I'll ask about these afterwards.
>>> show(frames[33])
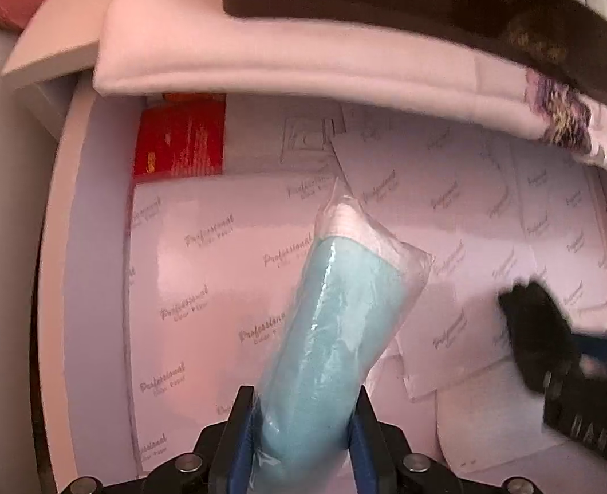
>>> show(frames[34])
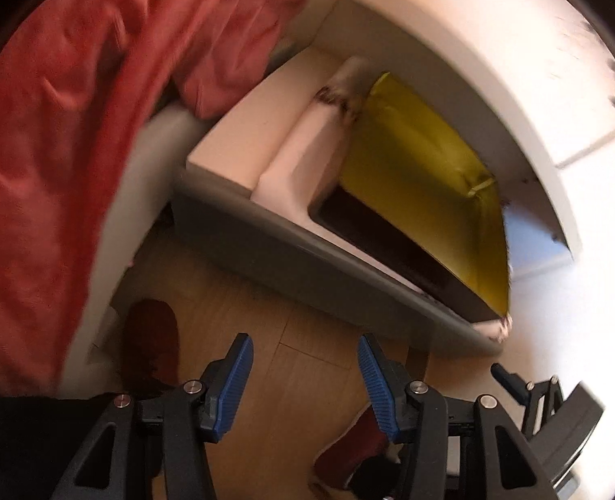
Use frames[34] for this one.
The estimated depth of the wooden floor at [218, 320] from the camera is 410 millimeters.
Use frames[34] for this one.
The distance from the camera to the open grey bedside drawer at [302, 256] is 230 millimeters.
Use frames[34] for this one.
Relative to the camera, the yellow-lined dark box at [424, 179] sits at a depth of 332 millimeters.
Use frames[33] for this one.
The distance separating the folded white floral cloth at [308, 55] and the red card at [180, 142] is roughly 123 millimeters.
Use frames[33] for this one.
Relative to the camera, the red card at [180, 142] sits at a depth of 221 millimeters.
